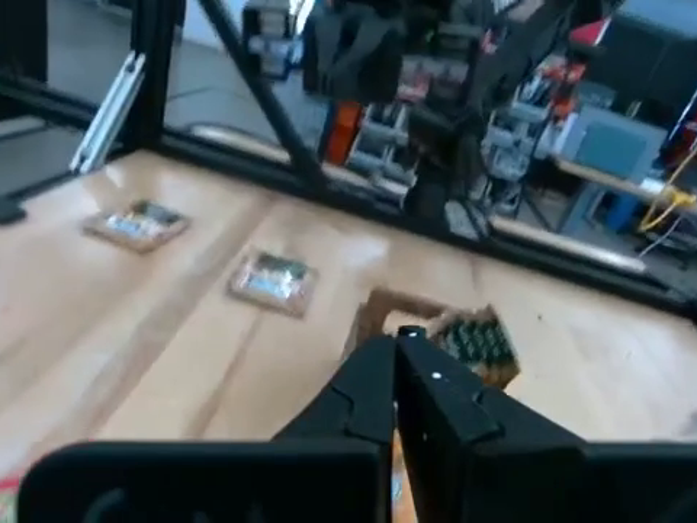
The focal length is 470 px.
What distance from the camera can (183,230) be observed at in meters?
0.432

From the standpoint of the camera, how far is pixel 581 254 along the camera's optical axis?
2.106ft

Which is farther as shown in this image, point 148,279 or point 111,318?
point 148,279

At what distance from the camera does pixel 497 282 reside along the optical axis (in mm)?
528

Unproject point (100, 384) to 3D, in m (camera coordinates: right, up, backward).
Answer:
(-0.137, -0.068, -0.258)

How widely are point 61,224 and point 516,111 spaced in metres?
1.912

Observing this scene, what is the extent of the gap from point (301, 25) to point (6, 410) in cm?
30.7

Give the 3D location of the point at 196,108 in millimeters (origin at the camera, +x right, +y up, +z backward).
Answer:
(-1051, 1060, -3265)

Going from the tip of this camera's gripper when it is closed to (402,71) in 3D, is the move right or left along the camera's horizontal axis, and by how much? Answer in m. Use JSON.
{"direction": "right", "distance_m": 0.031}

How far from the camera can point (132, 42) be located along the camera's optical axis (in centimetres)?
52.2

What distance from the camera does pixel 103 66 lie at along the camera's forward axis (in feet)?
11.280

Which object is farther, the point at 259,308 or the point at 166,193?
the point at 166,193

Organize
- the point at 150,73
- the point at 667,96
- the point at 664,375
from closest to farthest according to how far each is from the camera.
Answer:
the point at 664,375
the point at 150,73
the point at 667,96

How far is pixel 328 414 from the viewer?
65mm

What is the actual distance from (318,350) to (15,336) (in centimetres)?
18.5

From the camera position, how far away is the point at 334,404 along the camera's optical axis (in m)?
0.068

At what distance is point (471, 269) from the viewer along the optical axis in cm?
54.1

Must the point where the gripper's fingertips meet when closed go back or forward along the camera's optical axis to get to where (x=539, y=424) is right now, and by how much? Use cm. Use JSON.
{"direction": "back", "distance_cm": 4.6}

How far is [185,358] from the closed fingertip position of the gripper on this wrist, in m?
0.220

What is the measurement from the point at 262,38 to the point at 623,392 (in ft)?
1.376

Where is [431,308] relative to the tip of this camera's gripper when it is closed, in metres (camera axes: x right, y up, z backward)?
(0.044, -0.012, -0.200)

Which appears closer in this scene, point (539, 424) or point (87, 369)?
point (539, 424)

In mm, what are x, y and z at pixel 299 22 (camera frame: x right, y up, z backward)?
(-36, 178, -352)

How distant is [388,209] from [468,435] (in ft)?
1.741

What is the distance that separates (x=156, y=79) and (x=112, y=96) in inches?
2.25

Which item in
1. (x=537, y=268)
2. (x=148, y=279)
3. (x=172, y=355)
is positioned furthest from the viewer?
(x=537, y=268)

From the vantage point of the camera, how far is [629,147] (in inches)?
76.24
